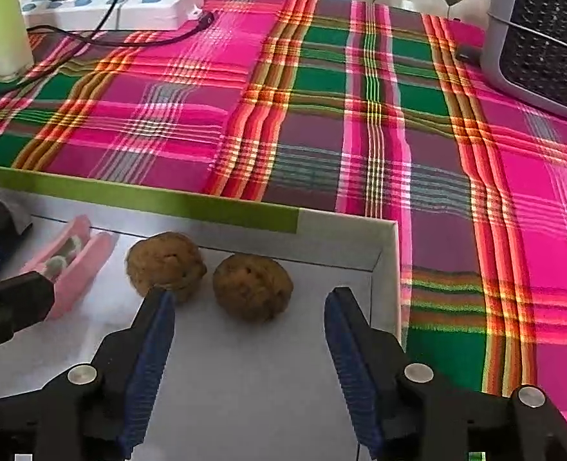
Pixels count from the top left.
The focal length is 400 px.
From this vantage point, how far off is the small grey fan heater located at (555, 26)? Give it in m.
0.207 m
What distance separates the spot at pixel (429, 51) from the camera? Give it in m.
0.306 m
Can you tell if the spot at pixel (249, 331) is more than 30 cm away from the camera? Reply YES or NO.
NO
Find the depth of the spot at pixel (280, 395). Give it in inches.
5.4 in
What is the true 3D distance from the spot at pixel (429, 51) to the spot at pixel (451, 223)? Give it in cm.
19.5 cm
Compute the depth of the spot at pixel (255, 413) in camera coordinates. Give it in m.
0.134 m
